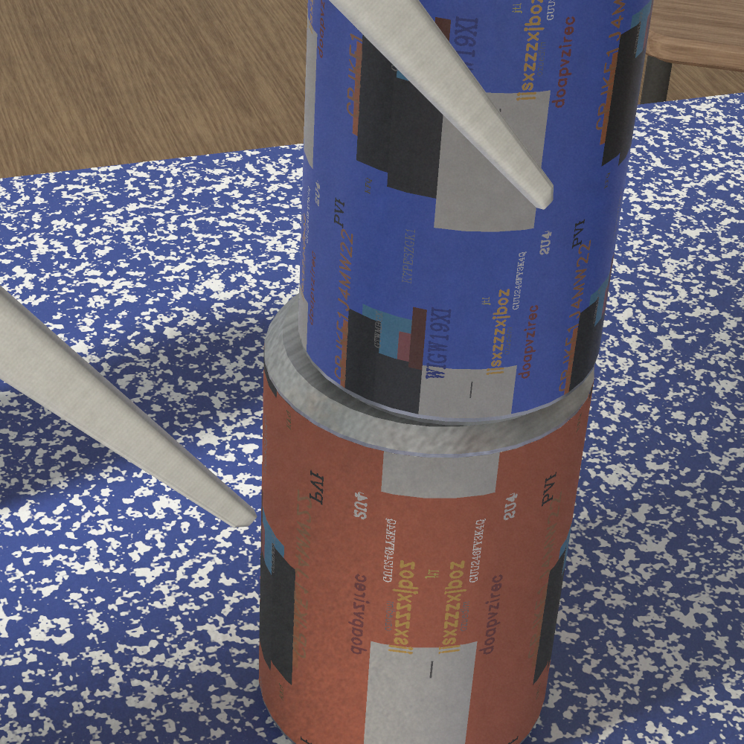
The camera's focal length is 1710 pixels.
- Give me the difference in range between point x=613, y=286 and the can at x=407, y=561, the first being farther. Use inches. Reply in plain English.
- Just about 9.3 inches.
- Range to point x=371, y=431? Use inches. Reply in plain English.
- Around 14.0 inches.
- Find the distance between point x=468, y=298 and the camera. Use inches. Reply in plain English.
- The depth is 13.1 inches.
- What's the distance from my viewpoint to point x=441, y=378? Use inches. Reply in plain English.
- 13.5 inches, roughly.
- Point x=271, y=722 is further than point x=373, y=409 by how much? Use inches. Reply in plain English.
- About 2.9 inches further away.
